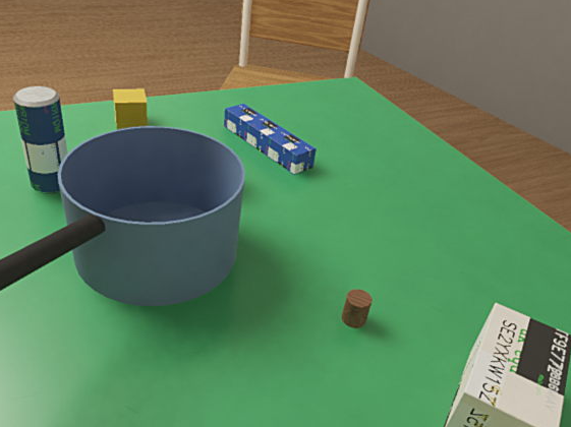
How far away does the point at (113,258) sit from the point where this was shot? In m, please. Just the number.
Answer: 0.540
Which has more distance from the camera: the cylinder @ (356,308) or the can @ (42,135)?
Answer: can
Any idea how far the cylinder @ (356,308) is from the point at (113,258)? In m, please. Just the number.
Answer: 0.258
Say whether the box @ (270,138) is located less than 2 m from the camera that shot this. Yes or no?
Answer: yes
